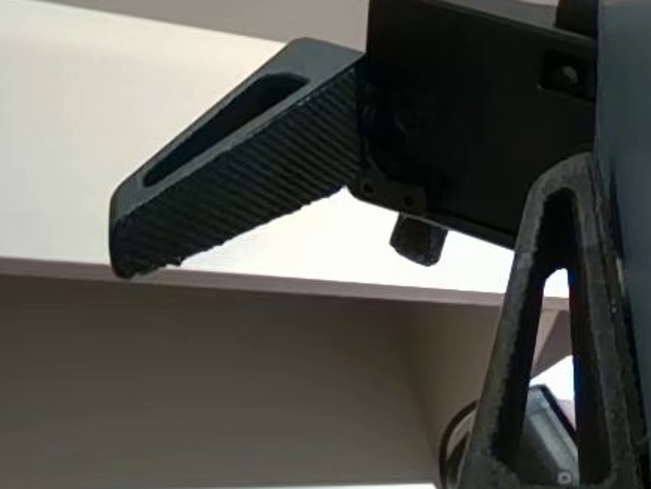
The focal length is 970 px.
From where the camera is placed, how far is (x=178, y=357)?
1.20 meters

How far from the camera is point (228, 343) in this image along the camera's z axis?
4.087ft

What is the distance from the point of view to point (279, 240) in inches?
33.04

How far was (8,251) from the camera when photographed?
2.544 feet

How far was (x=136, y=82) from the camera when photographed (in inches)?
39.48

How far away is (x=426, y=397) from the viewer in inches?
48.31

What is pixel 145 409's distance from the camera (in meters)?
1.13

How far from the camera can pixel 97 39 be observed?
1.04 m

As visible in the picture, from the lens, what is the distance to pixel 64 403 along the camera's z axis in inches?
43.60
